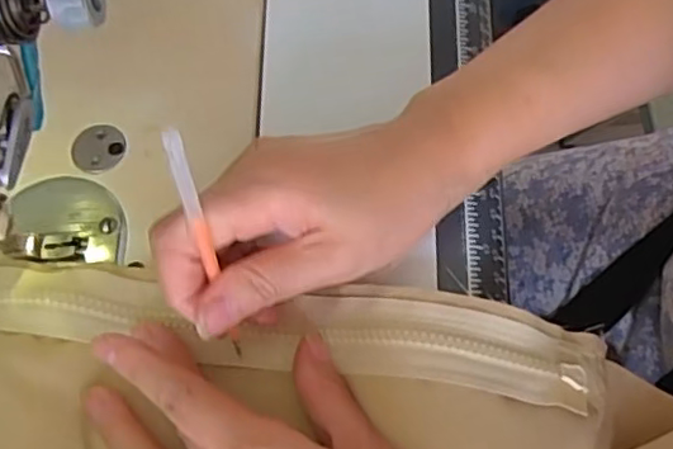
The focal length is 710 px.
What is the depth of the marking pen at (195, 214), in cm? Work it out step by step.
Opposite edges: (167, 129), (214, 280)
True size across the line of sight ≈ 5.7 cm
Size in the image = sqrt((214 - 167)^2 + (280 - 129)^2) = 158 px
Distance = focal length * true size / size in the image = 710 * 5.7 / 158 = 25.6 cm
